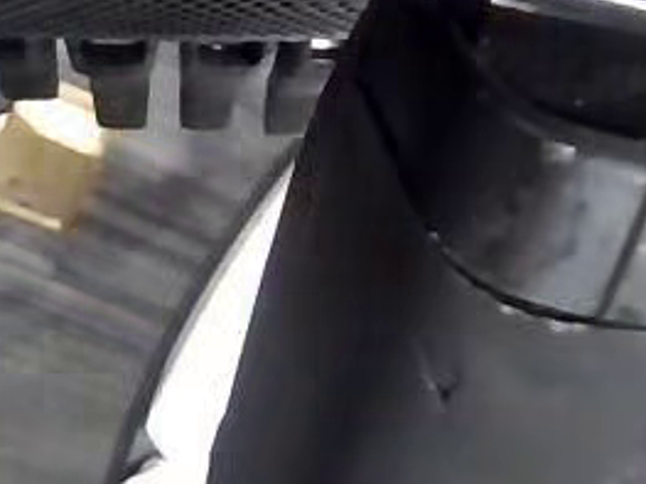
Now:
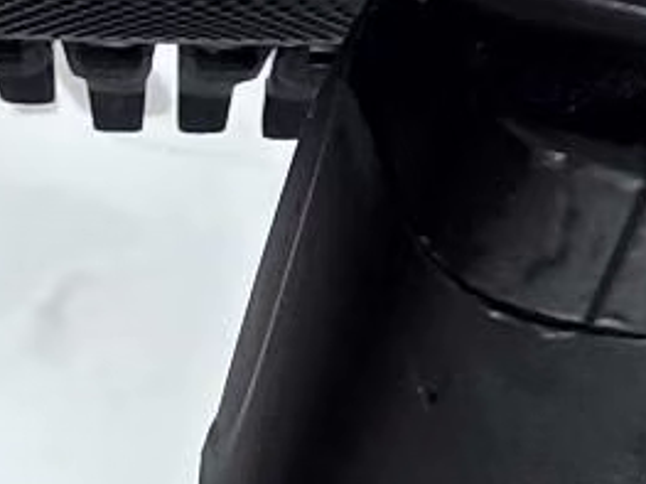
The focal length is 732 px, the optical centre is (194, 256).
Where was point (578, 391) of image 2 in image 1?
on the gripper
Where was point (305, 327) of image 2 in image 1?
on the gripper
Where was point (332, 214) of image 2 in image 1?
on the gripper
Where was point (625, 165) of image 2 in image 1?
on the gripper
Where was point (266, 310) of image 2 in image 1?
on the gripper
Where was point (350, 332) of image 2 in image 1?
on the gripper
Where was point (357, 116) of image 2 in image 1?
on the gripper
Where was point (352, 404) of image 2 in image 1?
on the gripper
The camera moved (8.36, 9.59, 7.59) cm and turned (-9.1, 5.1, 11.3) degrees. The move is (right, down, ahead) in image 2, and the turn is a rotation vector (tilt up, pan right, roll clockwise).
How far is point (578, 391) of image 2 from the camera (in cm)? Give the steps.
Match in image 1: it moves with the camera, so can't triangulate
Depth: about 4.9 cm
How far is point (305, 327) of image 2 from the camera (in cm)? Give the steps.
Match in image 1: it moves with the camera, so can't triangulate
Depth: about 5.7 cm
